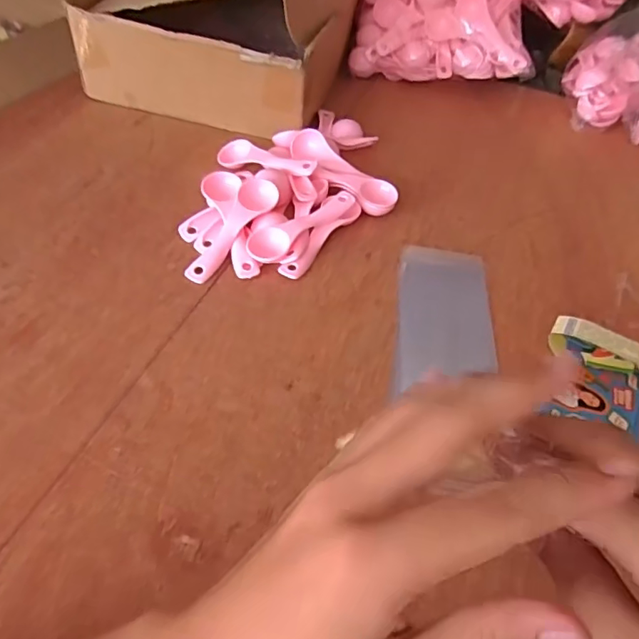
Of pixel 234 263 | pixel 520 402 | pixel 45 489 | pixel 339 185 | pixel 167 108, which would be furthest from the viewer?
pixel 167 108

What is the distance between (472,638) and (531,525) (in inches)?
1.53

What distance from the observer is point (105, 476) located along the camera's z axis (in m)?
0.333

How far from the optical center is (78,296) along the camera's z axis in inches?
16.45

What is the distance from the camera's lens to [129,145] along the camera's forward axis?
1.874 ft

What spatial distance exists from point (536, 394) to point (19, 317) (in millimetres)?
379

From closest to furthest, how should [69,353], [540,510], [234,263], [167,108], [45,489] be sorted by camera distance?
[540,510] < [45,489] < [69,353] < [234,263] < [167,108]

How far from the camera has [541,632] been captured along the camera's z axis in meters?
0.151

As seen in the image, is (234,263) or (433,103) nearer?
(234,263)

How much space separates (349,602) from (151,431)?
0.242m

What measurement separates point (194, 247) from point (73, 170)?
171mm

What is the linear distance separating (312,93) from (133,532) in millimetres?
463

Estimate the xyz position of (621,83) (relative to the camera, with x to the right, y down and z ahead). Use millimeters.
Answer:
(359, -281, 651)

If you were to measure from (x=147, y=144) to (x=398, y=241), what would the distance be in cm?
28.6

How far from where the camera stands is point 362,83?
2.356 feet

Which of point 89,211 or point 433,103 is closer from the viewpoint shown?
point 89,211

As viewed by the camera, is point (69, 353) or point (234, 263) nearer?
point (69, 353)

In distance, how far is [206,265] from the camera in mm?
455

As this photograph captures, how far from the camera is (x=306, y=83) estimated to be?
0.554 meters

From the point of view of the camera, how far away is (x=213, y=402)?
374 millimetres

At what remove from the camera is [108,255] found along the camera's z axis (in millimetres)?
458

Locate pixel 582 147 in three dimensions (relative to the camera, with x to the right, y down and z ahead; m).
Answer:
(0.308, -0.201, 0.642)

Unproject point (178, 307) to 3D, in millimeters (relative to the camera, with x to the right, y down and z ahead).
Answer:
(-109, -9, 425)
